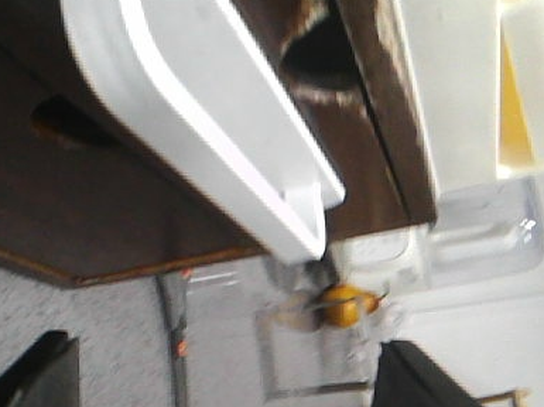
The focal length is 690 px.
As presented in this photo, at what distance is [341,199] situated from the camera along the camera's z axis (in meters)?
0.28

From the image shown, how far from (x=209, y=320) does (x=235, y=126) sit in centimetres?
42.5

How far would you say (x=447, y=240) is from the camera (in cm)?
125.1

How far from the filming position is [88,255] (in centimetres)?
33.2

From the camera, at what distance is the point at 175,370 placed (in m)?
0.52

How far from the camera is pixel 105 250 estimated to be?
0.33 m

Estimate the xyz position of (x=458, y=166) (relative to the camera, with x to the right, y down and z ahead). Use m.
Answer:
(0.076, -0.015, 0.291)

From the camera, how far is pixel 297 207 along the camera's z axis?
256 mm

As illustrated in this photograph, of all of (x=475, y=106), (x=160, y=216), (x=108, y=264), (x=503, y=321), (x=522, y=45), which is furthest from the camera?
(x=503, y=321)

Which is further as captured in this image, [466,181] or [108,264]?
[108,264]

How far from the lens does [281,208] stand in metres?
0.21

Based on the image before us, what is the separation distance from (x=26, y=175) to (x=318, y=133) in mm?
103

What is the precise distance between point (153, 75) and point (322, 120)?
0.11 m

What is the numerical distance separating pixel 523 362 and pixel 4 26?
4.570 feet

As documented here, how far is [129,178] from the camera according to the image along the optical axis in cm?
25.3

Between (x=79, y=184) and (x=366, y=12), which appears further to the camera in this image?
(x=79, y=184)

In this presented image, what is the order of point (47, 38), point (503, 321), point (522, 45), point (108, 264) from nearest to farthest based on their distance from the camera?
point (47, 38) → point (522, 45) → point (108, 264) → point (503, 321)

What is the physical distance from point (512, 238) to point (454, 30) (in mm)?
1075

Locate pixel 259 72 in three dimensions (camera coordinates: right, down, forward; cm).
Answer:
(-0.3, -3.5, 18.6)

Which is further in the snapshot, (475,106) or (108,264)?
(108,264)

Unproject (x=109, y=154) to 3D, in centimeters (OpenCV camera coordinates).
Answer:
(-5.5, -1.7, 23.5)

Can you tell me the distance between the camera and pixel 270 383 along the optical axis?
764mm
